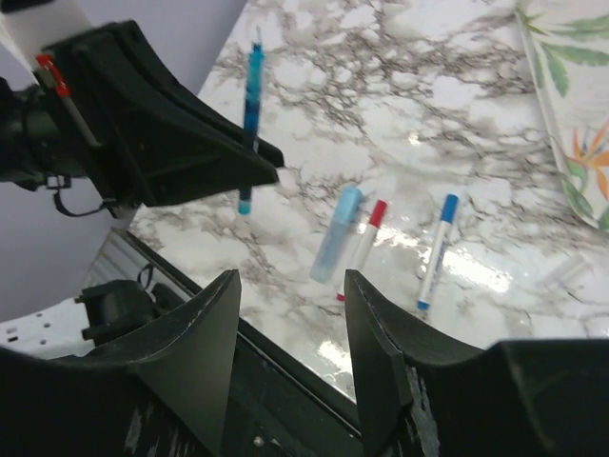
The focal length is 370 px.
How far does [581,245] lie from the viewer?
0.33 metres

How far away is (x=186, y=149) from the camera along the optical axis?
0.706ft

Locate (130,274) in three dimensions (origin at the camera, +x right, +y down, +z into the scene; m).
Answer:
(-0.300, 0.075, 0.632)

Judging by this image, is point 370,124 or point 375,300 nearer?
point 375,300

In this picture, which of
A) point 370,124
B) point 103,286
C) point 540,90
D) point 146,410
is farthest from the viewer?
point 370,124

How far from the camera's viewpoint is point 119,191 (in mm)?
221

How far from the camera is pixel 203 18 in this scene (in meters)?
0.68

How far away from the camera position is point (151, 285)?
59.6 cm

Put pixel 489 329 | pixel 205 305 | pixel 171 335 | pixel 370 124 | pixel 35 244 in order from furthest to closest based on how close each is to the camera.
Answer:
pixel 35 244 → pixel 370 124 → pixel 489 329 → pixel 205 305 → pixel 171 335

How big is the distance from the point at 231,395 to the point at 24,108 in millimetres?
378

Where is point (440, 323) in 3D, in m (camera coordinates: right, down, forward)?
(0.131, 0.091, 0.368)

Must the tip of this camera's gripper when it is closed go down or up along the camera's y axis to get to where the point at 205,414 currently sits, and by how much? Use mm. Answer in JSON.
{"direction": "down", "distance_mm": 27}

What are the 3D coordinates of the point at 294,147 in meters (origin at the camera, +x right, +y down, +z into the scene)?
(-0.018, -0.118, 0.530)

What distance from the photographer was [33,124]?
0.21 meters

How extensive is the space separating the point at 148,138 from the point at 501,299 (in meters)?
0.33

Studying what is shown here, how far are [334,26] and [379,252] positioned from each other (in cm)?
36.2

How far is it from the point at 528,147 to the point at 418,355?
1.254ft

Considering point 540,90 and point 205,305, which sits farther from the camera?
point 540,90

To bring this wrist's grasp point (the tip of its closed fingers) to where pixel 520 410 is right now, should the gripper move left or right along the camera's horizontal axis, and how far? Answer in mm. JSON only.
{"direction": "right", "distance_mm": 25}

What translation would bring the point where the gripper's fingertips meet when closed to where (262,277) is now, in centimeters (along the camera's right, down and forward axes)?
(-5.3, 4.2, 34.4)

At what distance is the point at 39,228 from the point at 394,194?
1.876 feet

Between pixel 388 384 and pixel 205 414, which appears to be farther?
pixel 205 414

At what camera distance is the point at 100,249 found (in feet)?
2.29

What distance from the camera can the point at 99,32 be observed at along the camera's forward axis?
7.74 inches

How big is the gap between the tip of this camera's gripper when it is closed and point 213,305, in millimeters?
49

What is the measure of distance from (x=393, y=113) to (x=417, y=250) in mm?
178

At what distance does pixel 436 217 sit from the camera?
0.40 metres
